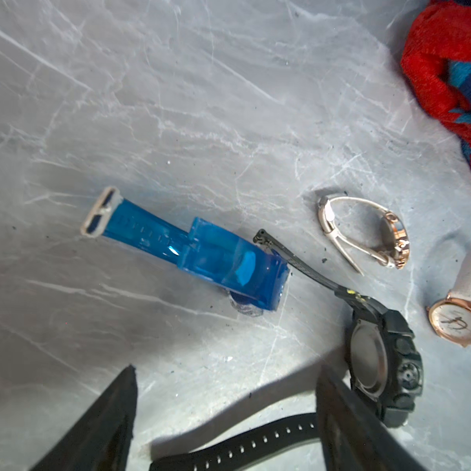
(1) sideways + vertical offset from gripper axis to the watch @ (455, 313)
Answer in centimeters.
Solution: Go 15.3 centimeters right and 3.9 centimeters down.
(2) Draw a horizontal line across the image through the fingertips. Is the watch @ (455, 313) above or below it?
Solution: The watch @ (455, 313) appears above the fingertips in the image.
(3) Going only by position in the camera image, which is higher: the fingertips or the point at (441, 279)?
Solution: The point at (441, 279) is higher in the camera image.
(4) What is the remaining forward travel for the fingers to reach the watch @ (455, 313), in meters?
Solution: About 0.073 meters, forward only.
